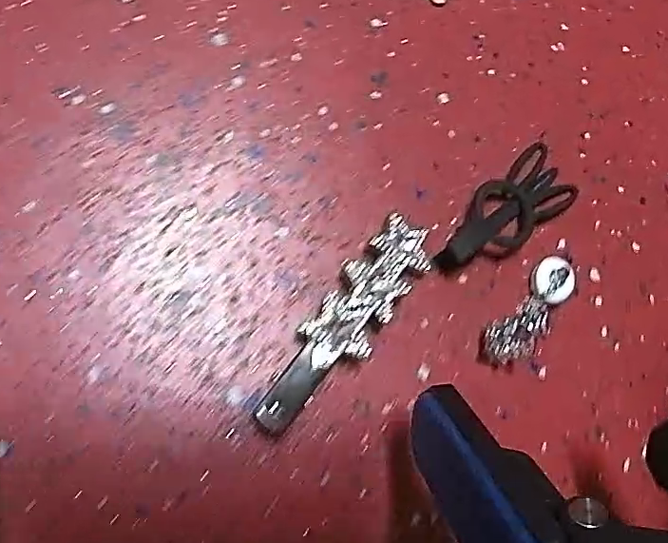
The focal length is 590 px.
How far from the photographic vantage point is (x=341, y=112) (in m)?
0.156

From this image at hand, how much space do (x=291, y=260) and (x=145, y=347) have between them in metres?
0.040

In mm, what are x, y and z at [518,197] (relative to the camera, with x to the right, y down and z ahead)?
(52, -19, 157)

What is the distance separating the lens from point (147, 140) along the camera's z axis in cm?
14.1

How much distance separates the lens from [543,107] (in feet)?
0.566

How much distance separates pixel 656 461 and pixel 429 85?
13.2 cm

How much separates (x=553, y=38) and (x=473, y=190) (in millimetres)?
72

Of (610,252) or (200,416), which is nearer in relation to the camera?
(200,416)

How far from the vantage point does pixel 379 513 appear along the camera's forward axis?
13.2 cm

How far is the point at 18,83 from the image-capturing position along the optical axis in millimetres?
137

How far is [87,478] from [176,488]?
0.80 inches

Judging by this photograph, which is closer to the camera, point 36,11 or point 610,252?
point 36,11

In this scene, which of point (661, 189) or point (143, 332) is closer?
point (143, 332)

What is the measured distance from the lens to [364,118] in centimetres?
15.7

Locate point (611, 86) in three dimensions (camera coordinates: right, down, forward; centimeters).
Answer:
(10.1, -6.0, 18.3)

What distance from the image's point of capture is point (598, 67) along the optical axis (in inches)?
7.24

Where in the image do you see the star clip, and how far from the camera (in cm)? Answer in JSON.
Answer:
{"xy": [356, 313], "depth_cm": 13.6}

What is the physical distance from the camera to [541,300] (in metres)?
0.151
